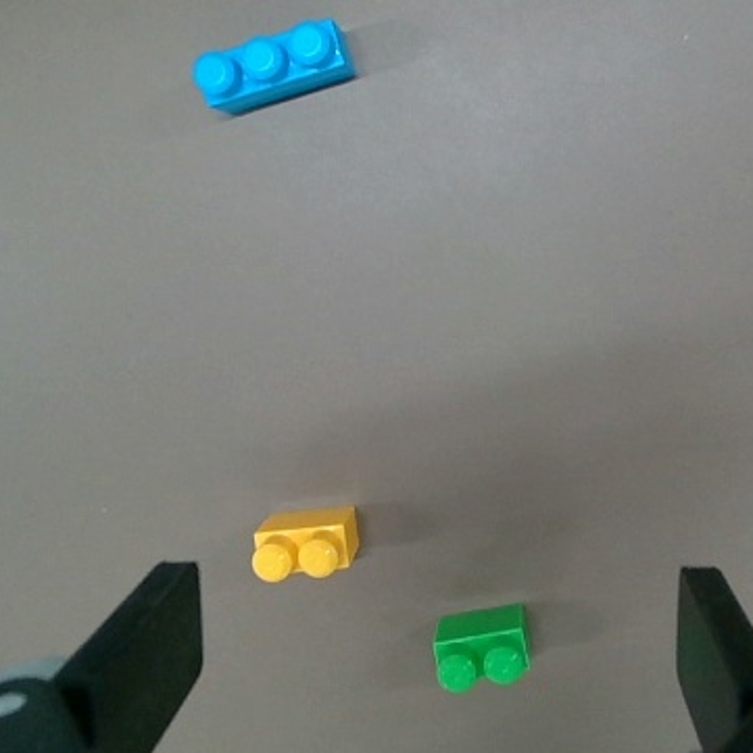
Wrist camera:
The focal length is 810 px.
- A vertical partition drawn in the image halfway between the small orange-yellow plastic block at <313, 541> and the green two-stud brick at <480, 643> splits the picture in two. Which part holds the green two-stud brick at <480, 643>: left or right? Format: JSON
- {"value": "right"}
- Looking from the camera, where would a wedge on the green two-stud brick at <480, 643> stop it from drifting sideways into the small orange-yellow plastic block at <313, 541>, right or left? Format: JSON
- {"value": "left"}
